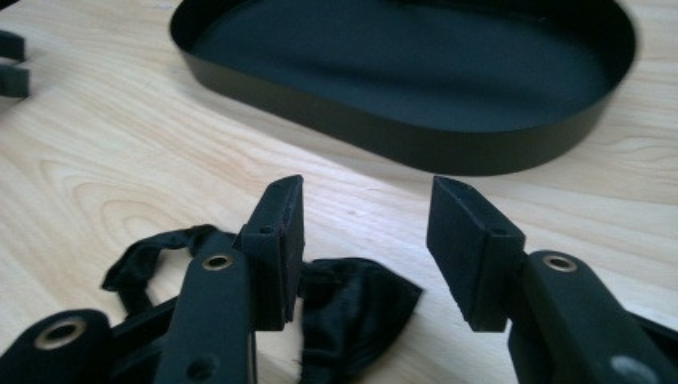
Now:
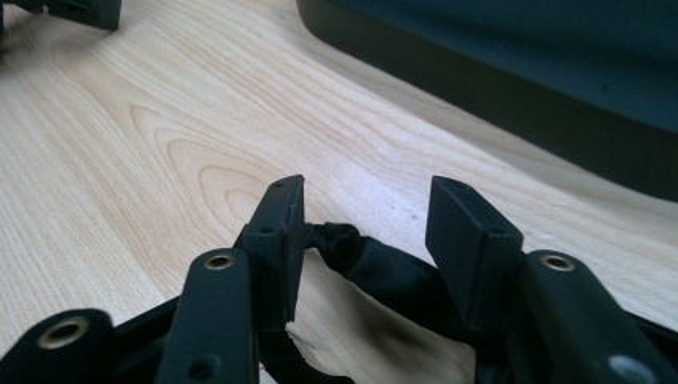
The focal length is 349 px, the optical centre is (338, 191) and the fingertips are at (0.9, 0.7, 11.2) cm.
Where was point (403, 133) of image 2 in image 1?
[266, 153]
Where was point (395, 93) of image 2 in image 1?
[262, 123]
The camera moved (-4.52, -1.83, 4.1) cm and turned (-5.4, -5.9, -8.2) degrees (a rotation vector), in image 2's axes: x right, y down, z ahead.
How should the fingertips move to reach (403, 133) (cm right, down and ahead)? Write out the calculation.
In image 1: (266, 153)
Lens distortion: small
Without the rotation = (266, 153) rotated by (5.4, 5.9, 8.2) degrees = (310, 113)
Shift in x = 310 - 403 = -93 px
Pixels from centre = 310 - 338 = -28 px
Depth = (focal length × move right - pixels from centre × move ahead) / shift = (349 × (-4.52) - (-28) × 4.1) / (-93) = (-1577.48 - (-114.8)) / (-93) = -1462.68 / (-93) = 15.7 cm
Right of the camera = (x - centre x) × depth / focal length = (403 - 338) × 15.7 / 349 = 2.9 cm
Down from the camera = (y - centre y) × depth / focal length = (133 - 191) × 15.7 / 349 = -2.6 cm
Offset = (right, down, depth) - fingertips = (2.9, -2.6, 15.7) - (0.9, 0.7, 11.2) = (2.0, -3.3, 4.5) cm
Between the fingers? no
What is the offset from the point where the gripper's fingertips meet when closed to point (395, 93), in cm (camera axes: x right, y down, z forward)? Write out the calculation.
In image 1: (262, 123)
Lens distortion: small
Without the rotation = (262, 123) rotated by (5.4, 5.9, 8.2) degrees = (310, 82)
Shift in x = 310 - 395 = -85 px
Pixels from centre = 310 - 338 = -28 px
Depth = (focal length × move right - pixels from centre × move ahead) / shift = (349 × (-4.52) - (-28) × 4.1) / (-85) = (-1577.48 - (-114.8)) / (-85) = -1462.68 / (-85) = 17.2 cm
Right of the camera = (x - centre x) × depth / focal length = (395 - 338) × 17.2 / 349 = 2.8 cm
Down from the camera = (y - centre y) × depth / focal length = (93 - 191) × 17.2 / 349 = -4.8 cm
Offset = (right, down, depth) - fingertips = (2.8, -4.8, 17.2) - (0.9, 0.7, 11.2) = (1.9, -5.5, 6.0) cm
Between the fingers? no
